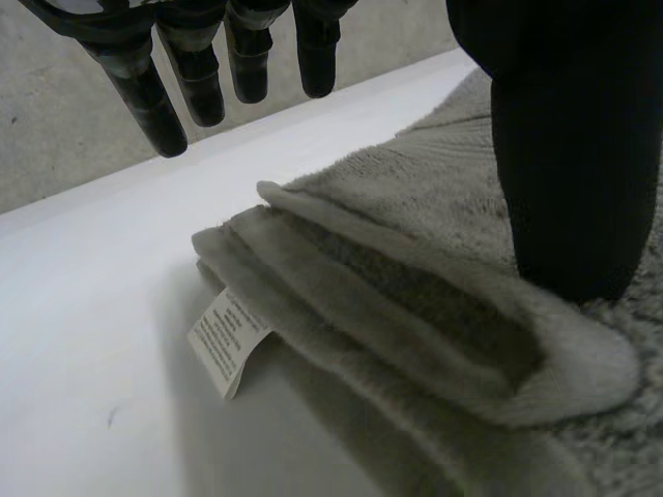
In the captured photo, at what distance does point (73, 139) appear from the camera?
0.536 metres

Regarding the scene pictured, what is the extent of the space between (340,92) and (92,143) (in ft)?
1.232

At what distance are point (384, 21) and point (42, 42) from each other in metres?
0.505

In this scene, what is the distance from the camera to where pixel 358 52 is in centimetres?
68.7

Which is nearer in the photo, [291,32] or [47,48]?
[47,48]

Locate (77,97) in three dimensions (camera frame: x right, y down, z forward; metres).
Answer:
(-0.332, -0.201, 0.523)

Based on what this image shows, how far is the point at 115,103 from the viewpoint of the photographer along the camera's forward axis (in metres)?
0.546

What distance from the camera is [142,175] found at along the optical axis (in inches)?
19.57

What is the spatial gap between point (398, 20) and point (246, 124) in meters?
0.330

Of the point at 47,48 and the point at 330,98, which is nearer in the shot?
the point at 47,48

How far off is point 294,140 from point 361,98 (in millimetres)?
183

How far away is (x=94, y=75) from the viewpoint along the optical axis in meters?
0.525

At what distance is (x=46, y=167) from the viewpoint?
0.531 metres

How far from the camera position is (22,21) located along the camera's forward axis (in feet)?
1.563

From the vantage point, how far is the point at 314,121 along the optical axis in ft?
1.706

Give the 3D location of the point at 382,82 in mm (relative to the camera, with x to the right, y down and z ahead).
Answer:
(82, -278, 663)

